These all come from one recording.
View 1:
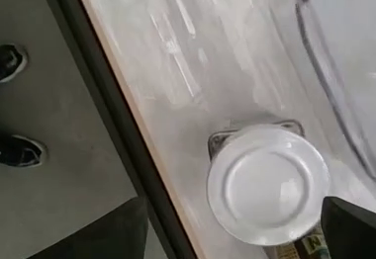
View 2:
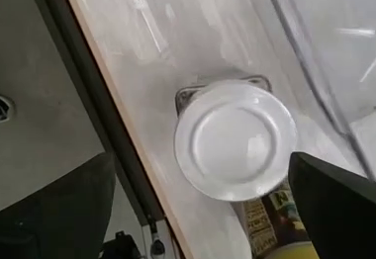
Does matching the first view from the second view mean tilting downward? no
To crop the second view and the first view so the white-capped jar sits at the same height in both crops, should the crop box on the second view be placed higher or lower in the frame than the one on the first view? higher
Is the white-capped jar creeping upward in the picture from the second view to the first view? no
